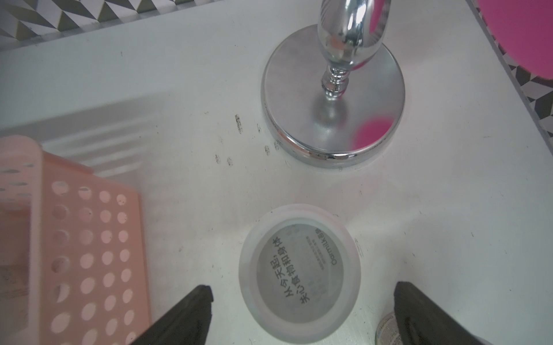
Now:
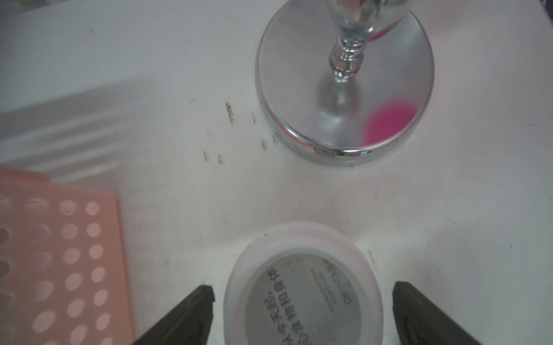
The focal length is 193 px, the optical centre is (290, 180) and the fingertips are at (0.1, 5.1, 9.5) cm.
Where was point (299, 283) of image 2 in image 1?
[297, 247]
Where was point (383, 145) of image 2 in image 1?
[366, 150]
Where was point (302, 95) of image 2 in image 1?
[300, 110]
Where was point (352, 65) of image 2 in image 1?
[340, 87]
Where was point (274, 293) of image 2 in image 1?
[278, 256]
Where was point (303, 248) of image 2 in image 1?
[300, 218]
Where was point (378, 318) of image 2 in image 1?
[356, 277]
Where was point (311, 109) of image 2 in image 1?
[306, 121]
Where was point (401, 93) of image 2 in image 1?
[380, 110]
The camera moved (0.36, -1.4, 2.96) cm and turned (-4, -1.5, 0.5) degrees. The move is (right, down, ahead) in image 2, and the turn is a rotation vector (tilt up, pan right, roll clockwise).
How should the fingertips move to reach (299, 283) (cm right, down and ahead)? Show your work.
In image 1: (297, 247)
Lens distortion: small
With the camera's turn undone = (297, 247) rotated by (4, 1.5, -0.5) degrees = (302, 232)
Shift in y = 232 − 283 = -51 px
Pixels from centre = 232 − 180 = 52 px
Depth = (focal length × move down − pixels from centre × move ahead) / shift = (193 × (-1.4) − 52 × 2.96) / (-51) = (-270.2 − 153.92) / (-51) = -424.12 / (-51) = 8.3 cm
Right of the camera ≈ 0.4 cm
Down from the camera ≈ 4.1 cm
From the fingertips = (right, down, depth) − fingertips = (0.4, 4.1, 8.3) − (0.1, 5.1, 9.5) = (0.3, -1.0, -1.2) cm
Would closing now pinch that exact spot? maybe
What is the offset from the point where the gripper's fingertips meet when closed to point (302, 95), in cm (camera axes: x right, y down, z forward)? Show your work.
In image 1: (300, 110)
Lens distortion: small
With the camera's turn undone = (300, 110) rotated by (4, 1.5, -0.5) degrees = (305, 94)
Shift in x = 305 − 302 = 3 px, too small to triangulate
Depth ≈ 15.8 cm
Right of the camera ≈ 1.0 cm
Down from the camera ≈ -6.6 cm
From the fingertips = (right, down, depth) − fingertips = (1.0, -6.6, 15.8) − (0.1, 5.1, 9.5) = (0.9, -11.7, 6.3) cm
Would closing now pinch that exact spot? no
